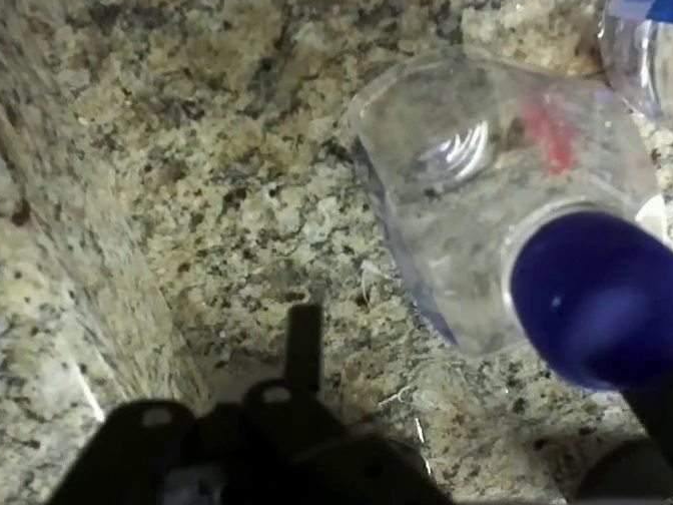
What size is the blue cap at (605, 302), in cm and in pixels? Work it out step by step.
Physical size ~ 3.4 cm
Opposite edges: (535, 232), (669, 367)
Apparent size = sqrt((669 - 535)**2 + (367 - 232)**2) = 190 px
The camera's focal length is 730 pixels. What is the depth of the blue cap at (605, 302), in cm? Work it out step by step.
Distance = focal length * physical size / apparent size = 730 * 3.4 / 190 = 13.1 cm
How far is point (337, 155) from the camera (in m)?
0.297
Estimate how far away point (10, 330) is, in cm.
19.0
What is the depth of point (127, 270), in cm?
28.2
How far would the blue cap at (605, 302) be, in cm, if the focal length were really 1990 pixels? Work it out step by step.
Distance = focal length * physical size / apparent size = 1990 * 3.4 / 190 = 35.6 cm
